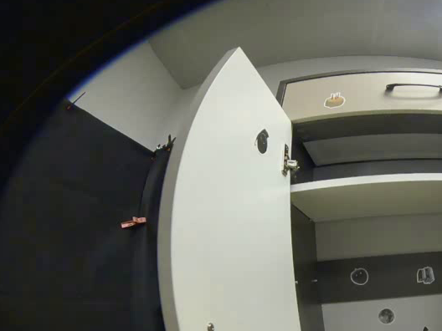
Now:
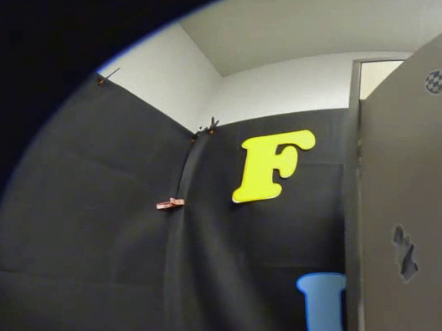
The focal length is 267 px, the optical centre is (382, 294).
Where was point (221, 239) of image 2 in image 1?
hidden
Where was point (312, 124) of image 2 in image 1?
hidden
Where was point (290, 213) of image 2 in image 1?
hidden
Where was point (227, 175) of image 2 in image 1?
hidden
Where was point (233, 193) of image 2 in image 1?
hidden
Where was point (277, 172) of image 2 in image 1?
hidden
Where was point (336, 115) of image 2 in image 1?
hidden
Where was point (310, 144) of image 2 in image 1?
hidden
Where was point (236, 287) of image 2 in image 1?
hidden
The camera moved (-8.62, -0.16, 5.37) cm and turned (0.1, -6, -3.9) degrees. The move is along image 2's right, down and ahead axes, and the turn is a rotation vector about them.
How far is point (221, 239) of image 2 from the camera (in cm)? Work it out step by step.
Same point in image 1: hidden, so can't triangulate
Depth by eye ~ 78.9 cm
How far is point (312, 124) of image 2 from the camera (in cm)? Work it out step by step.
Same point in image 1: hidden, so can't triangulate
Depth by eye ~ 82.0 cm
